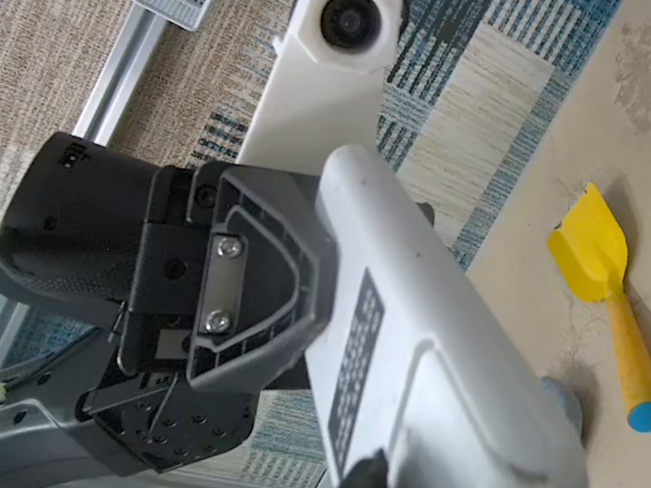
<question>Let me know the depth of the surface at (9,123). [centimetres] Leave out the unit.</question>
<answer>69.9</answer>
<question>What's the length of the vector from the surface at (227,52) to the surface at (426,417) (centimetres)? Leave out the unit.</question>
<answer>61.6</answer>
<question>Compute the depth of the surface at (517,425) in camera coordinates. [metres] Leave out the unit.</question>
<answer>0.082</answer>
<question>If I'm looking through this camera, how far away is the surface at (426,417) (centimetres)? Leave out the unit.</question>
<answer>9.9</answer>
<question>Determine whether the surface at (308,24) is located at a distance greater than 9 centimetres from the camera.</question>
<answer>yes</answer>
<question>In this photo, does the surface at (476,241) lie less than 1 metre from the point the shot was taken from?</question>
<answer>yes</answer>
